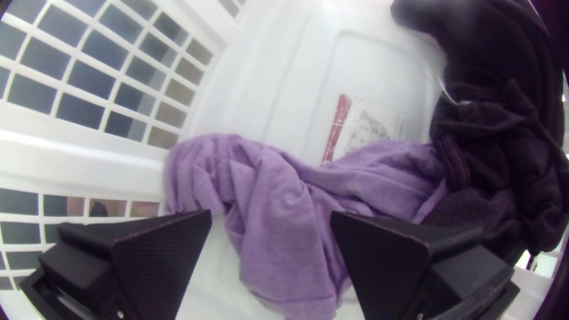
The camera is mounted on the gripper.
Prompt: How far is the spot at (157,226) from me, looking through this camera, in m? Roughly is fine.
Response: 0.06 meters or so.

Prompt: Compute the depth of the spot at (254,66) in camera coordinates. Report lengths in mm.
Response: Looks like 181 millimeters.

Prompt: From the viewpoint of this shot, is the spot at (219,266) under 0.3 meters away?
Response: yes

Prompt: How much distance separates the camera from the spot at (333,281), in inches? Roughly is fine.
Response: It's about 4 inches away.

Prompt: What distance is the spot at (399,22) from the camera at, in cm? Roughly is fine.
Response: 16 centimeters or so.

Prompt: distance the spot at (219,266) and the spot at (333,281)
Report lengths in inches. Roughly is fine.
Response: Around 4 inches.

